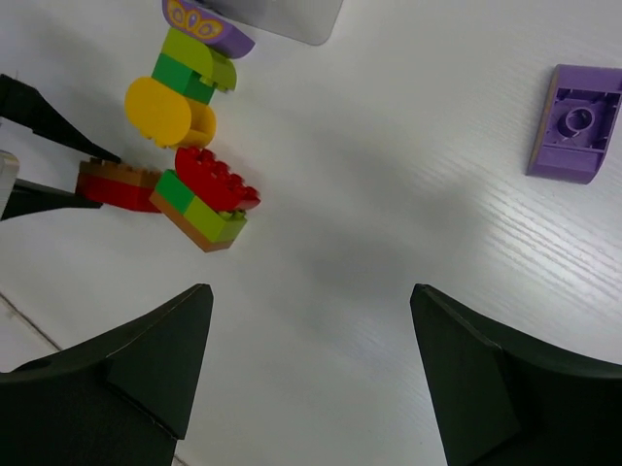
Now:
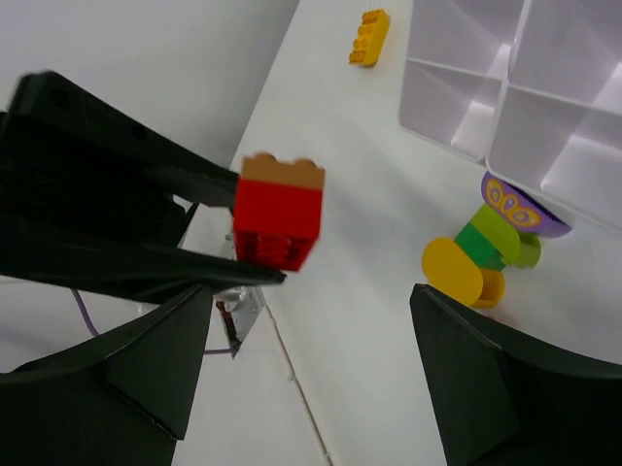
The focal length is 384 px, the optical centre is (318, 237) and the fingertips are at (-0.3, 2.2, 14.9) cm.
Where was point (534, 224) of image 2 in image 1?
[218, 33]
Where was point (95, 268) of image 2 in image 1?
out of view
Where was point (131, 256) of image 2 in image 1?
out of view
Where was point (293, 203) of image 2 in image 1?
out of view
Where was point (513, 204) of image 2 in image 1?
[196, 19]
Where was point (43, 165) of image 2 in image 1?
out of view
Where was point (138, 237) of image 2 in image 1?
out of view
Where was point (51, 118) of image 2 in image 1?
out of view
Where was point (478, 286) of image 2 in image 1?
[186, 115]
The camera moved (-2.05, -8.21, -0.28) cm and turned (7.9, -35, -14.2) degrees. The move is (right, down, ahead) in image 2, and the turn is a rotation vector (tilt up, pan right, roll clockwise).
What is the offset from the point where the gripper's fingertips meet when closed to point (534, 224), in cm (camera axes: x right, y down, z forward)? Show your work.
Same point in image 1: (218, 33)
Lens distortion: small
With the camera's turn undone = (218, 33) rotated by (-7.9, 35, 14.2) degrees = (506, 98)
Parallax in y = 98 − 224 = -126 px
Pixels from centre = 98 − 237 = -139 px
Depth = (focal length × move down − pixels from centre × move ahead) / parallax = (384 × (-8.21) − (-139) × (-0.28)) / (-126) = (-3152.64 − 38.92) / (-126) = -3191.56 / (-126) = 25.3 cm
Right of the camera ≈ 14.4 cm
Down from the camera ≈ -0.9 cm
From the fingertips = (right, down, depth) − fingertips = (14.4, -0.9, 25.3) − (-0.3, 2.2, 14.9) = (14.7, -3.1, 10.4) cm
If I closed now, would that point be between the fingertips? no
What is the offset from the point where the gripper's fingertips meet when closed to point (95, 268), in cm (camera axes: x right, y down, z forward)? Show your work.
Same point in image 1: out of view, so can't triangulate
Estimated depth ≈ 15.8 cm
Right of the camera = (x − centre x) × depth / focal length = (95 − 318) × 15.8 / 384 = -9.2 cm
Down from the camera = (y − centre y) × depth / focal length = (268 − 237) × 15.8 / 384 = 1.3 cm
From the fingertips = (right, down, depth) − fingertips = (-9.2, 1.3, 15.8) − (-0.3, 2.2, 14.9) = (-8.9, -0.9, 0.9) cm
If I closed now, would that point be between the fingertips? no
